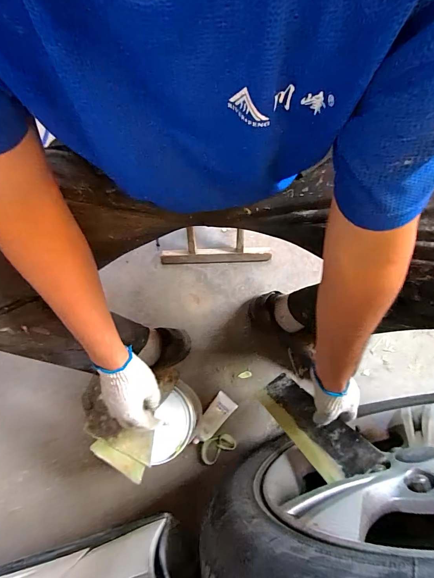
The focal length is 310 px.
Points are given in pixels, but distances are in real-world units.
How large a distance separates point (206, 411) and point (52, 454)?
0.371 meters

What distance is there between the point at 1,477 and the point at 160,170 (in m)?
0.787

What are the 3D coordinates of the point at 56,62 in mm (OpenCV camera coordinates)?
(-101, -143, 202)

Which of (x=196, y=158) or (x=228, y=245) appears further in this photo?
(x=228, y=245)

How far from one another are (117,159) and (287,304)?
45.6 cm

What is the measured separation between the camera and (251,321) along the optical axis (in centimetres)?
78.0

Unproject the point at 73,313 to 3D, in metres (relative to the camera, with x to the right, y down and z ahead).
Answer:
(-0.176, 0.031, 0.379)

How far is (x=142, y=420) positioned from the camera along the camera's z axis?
46.8 centimetres

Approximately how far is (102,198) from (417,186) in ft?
1.171

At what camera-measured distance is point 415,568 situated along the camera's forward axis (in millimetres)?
221

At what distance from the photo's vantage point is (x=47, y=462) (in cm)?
69.5

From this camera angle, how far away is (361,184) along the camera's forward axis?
9.73 inches

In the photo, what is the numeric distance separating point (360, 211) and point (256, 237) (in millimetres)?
583

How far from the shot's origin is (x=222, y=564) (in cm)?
31.0

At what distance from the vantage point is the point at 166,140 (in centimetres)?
28.5

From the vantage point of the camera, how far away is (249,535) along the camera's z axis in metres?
0.319

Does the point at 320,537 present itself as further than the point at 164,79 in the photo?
Yes

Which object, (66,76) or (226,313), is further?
(226,313)

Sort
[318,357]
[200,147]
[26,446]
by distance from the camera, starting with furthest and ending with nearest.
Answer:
[26,446] → [318,357] → [200,147]

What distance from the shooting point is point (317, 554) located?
263 mm

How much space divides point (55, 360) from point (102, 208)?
0.951 ft

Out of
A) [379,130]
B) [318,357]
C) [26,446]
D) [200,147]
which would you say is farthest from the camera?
[26,446]

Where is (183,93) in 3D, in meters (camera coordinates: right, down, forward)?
(-0.024, -0.142, 0.232)
